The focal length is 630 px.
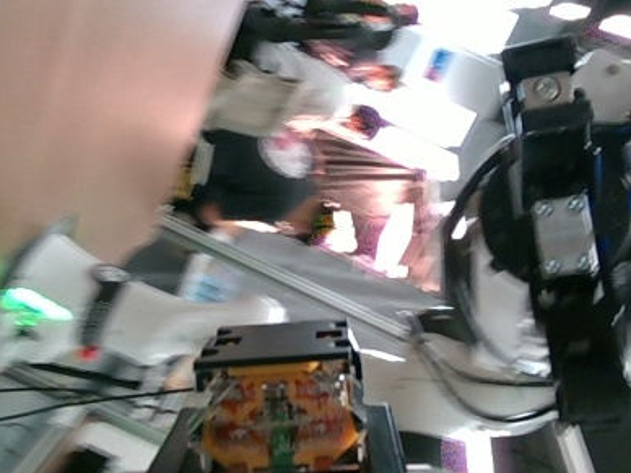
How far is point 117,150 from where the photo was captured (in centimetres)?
105.3

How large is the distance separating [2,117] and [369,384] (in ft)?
1.694

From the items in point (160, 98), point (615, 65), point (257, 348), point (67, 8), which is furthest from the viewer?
point (160, 98)

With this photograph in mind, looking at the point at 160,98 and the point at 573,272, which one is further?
the point at 160,98

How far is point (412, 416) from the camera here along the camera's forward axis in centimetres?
37.7

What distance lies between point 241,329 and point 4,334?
843 mm

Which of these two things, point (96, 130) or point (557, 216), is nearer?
point (557, 216)

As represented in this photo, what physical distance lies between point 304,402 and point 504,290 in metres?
0.175

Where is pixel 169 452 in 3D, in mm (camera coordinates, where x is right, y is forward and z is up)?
(-31, 139, -47)

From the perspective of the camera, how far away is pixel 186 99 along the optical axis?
4.250 feet

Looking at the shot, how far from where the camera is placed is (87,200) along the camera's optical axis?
40.71 inches

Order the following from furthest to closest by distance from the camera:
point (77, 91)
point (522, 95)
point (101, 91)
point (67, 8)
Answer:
point (101, 91), point (77, 91), point (67, 8), point (522, 95)

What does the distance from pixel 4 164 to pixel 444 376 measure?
592 mm

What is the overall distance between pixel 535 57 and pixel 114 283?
0.782m

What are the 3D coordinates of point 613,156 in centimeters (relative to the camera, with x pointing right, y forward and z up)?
(12.3, 25.5, 3.3)

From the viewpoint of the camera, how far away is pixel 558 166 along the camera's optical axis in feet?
0.821

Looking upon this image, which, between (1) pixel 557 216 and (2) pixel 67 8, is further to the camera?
(2) pixel 67 8

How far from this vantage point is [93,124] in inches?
35.85

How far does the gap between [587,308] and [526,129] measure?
0.080 m

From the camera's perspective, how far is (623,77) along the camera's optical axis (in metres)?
0.265

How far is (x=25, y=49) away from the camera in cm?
65.6

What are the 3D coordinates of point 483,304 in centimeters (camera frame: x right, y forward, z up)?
(8.1, 30.3, -3.2)

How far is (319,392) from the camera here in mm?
142
